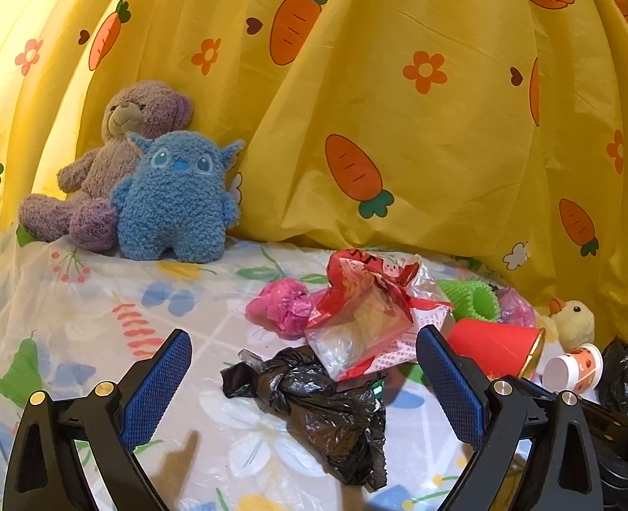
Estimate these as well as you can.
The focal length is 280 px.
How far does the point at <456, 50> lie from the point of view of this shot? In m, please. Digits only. 0.316
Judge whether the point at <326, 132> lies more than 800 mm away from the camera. no
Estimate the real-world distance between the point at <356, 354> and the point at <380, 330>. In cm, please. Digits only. 2.8
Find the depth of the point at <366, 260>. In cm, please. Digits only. 20.1
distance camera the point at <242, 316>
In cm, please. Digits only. 29.6
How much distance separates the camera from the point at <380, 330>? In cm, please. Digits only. 18.9
